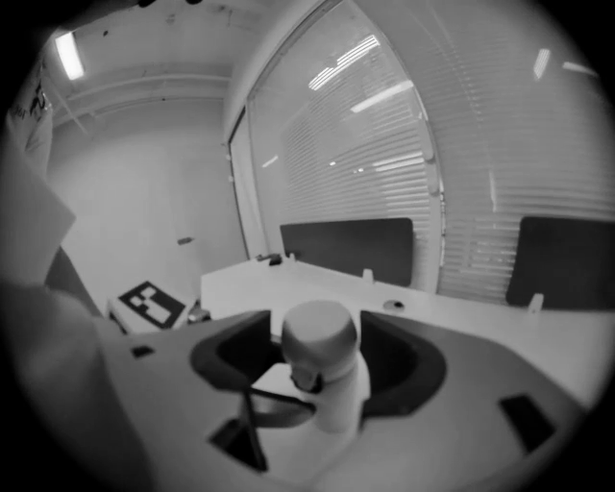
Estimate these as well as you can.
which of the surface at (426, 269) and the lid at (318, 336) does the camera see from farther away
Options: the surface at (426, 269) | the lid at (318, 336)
the surface at (426, 269)
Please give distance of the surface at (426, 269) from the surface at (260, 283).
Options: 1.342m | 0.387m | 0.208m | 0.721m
0.721m
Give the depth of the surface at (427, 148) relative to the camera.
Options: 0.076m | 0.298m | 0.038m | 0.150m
0.298m
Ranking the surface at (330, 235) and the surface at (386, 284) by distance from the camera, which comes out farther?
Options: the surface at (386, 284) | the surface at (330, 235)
the surface at (330, 235)
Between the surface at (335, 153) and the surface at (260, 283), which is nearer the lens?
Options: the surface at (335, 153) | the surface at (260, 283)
the surface at (335, 153)
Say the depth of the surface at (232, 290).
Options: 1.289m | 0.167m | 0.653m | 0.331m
0.653m
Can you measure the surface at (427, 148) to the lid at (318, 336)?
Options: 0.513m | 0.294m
0.513m
